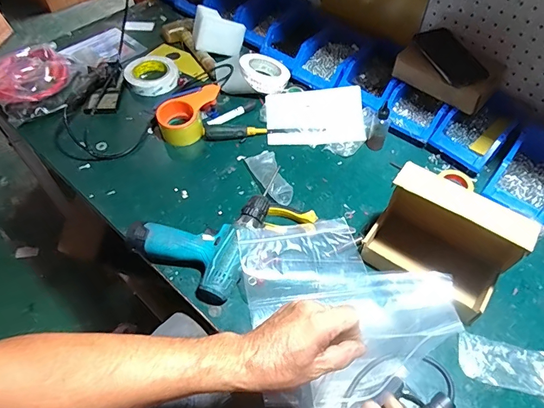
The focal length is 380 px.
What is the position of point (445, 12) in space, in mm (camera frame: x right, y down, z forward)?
(362, -399, 784)

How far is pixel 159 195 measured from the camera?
73.1cm

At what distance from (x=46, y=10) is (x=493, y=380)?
103.35 inches

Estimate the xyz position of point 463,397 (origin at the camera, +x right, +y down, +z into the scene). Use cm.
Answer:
(26.4, 26.7, 51.7)

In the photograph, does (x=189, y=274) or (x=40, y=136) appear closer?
(x=189, y=274)

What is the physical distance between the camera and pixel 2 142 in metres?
1.704

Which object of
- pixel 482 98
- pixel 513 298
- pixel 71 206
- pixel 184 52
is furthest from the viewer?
pixel 71 206

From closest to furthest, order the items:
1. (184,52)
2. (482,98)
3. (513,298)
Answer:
(513,298)
(482,98)
(184,52)

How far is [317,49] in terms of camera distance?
0.921 metres

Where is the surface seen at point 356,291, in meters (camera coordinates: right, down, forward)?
(0.132, 0.136, 0.592)

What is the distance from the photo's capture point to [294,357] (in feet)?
1.197

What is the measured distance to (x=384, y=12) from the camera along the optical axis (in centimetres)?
109.3

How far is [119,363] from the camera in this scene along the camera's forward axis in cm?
34.6

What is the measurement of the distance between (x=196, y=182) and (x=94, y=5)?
186.6 centimetres

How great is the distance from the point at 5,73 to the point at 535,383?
1130 mm

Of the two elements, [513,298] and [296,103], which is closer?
[513,298]

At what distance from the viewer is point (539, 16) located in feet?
2.193

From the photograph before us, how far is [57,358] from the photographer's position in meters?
0.336

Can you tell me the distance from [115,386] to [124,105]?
68.5cm

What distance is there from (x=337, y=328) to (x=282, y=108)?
1.926ft

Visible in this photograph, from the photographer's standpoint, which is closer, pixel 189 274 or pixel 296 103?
pixel 189 274

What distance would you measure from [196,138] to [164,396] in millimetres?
555

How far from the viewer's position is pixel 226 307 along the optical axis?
60.0cm
